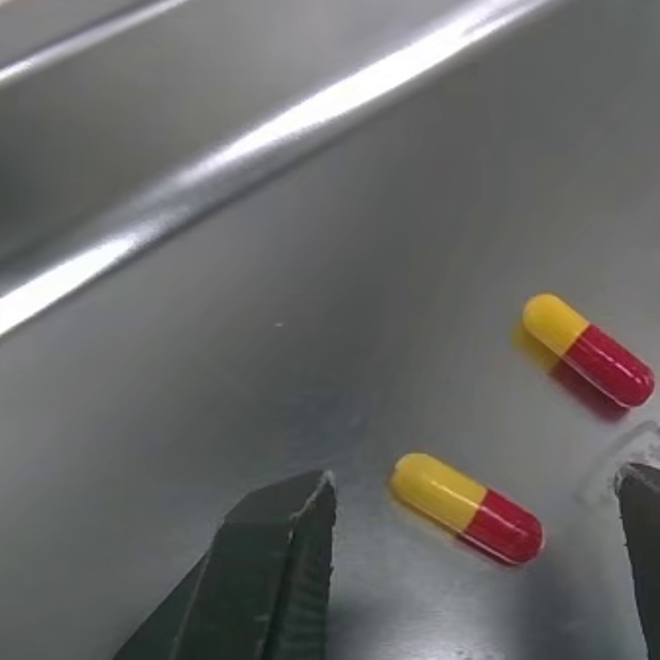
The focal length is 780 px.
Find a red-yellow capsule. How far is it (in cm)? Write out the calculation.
Location: (474, 511)
Endpoints: (396, 469), (538, 548)
Size in the image = √((538 − 396)² + (548 − 469)²) = 162 px
Actual size ≈ 2.3 cm
Distance = focal length × actual size ÷ size in the image = 780 × 2.3 ÷ 162 = 11.1 cm
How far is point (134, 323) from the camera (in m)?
0.116
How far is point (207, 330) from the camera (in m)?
0.118
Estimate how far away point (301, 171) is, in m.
0.133
